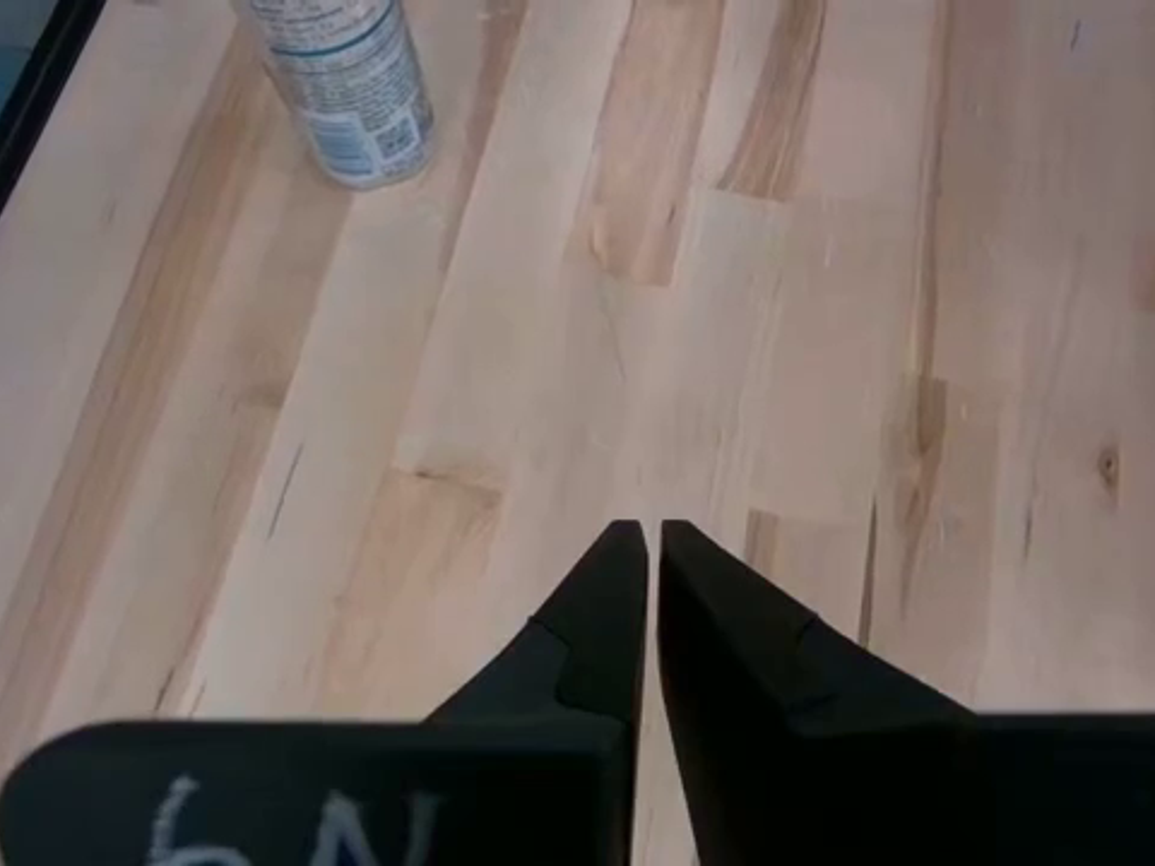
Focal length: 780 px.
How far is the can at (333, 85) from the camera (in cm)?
27.5
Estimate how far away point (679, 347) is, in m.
0.30
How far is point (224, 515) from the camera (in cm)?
28.2
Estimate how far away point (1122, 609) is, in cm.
27.0
